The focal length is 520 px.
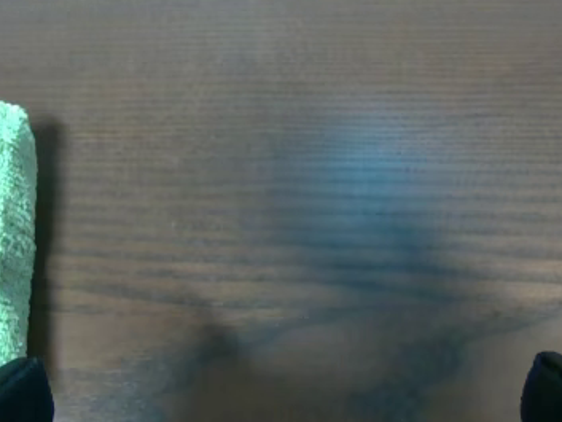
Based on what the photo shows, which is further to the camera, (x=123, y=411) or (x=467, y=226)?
(x=467, y=226)

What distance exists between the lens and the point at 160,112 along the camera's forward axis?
23.0 cm

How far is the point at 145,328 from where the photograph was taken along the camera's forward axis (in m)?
0.18

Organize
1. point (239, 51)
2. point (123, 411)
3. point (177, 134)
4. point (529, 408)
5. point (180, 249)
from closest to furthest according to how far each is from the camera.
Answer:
point (529, 408)
point (123, 411)
point (180, 249)
point (177, 134)
point (239, 51)

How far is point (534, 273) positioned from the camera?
192mm

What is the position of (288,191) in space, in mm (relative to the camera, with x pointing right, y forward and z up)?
(3, 210, 8)

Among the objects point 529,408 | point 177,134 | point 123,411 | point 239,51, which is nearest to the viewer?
point 529,408

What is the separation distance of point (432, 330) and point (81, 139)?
16.3 cm

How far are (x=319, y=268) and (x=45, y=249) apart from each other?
106 mm

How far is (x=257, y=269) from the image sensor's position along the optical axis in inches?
7.65

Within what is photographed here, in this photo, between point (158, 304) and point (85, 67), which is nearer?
point (158, 304)

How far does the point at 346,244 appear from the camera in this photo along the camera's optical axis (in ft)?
0.65

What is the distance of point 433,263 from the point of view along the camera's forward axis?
19.5cm

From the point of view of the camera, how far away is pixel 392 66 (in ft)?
0.79

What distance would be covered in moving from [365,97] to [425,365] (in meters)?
0.12

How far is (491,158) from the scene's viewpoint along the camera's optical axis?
0.711 feet

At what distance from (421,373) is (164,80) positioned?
0.17 meters

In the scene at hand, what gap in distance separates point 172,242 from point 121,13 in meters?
0.13

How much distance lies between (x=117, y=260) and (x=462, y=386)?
5.17 inches

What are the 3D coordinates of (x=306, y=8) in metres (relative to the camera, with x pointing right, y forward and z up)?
(0.013, 0.261, 0.103)

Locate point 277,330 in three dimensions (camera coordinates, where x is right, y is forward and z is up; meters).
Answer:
(-0.001, 0.184, -0.042)

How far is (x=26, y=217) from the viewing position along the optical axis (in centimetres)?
18.4

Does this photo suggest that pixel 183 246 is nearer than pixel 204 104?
Yes
